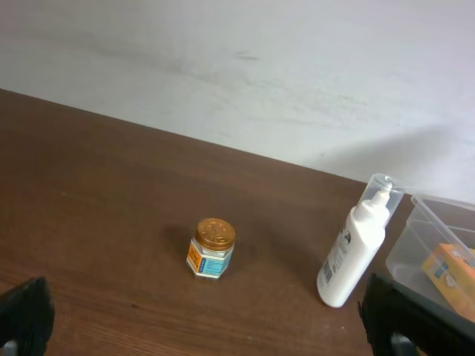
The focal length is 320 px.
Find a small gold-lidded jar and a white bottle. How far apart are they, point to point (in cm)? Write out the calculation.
Small gold-lidded jar: pixel (211, 250), depth ≈ 30.3 cm
White bottle: pixel (362, 233), depth ≈ 28.1 cm
Gap across the image ≈ 13.4 cm
Depth gap = 30.3 − 28.1 = 2.2 cm
Straight-line distance = √(gap across the image² + depth gap²) = √(13.4² + 2.2²) = 13.6 cm
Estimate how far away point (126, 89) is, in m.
0.613
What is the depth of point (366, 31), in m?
0.505
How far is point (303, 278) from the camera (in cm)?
35.4
